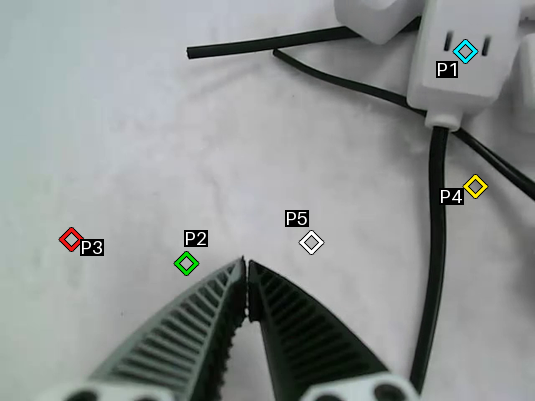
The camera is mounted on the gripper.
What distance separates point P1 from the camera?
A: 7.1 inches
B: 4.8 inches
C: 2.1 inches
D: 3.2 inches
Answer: B
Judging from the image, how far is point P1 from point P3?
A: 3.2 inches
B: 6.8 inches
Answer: B
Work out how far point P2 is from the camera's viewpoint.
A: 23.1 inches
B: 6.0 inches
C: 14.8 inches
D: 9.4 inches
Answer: B
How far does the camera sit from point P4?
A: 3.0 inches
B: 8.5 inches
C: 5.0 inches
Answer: C
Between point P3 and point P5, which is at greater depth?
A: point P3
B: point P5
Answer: A
